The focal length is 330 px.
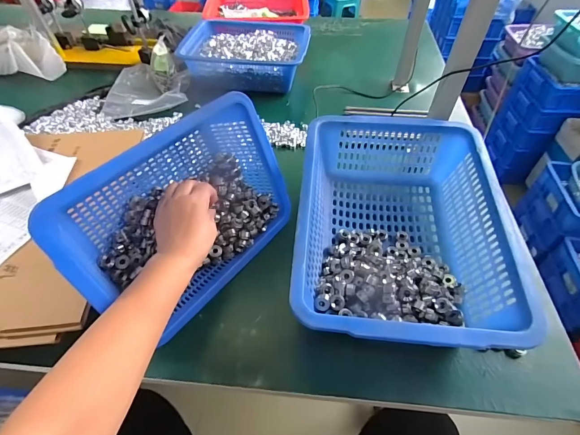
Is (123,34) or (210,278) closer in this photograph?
(210,278)

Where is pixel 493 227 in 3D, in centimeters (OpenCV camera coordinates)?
(26.5, 1.3, 43.1)

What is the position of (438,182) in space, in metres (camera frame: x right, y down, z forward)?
(0.267, -0.062, 0.594)

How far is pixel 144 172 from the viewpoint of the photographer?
1.541ft

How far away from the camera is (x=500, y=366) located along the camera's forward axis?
16.27 inches

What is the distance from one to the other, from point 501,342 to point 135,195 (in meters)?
0.475

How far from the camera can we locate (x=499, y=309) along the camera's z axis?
0.392m

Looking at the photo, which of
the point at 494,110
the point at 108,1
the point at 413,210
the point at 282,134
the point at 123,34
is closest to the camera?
the point at 413,210

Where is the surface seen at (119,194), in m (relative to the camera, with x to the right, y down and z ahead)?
(-0.233, -0.032, 0.452)

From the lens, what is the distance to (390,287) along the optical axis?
0.420 meters

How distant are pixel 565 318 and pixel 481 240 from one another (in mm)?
1218

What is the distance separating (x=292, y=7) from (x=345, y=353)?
1.109 meters

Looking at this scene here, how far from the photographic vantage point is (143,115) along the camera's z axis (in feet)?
2.469

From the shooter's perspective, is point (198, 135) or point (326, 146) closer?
point (198, 135)

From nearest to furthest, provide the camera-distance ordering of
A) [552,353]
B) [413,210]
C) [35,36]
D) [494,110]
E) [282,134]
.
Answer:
[552,353] → [413,210] → [282,134] → [35,36] → [494,110]

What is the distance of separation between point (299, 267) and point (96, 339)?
0.701ft

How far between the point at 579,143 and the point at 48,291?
6.186 feet

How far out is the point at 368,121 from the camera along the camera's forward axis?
0.538m

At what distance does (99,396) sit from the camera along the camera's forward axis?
0.927 feet

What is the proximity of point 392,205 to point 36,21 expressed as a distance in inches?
38.75

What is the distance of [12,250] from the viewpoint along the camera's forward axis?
454mm

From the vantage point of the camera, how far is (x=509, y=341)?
12.83 inches

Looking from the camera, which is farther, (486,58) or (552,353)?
(486,58)
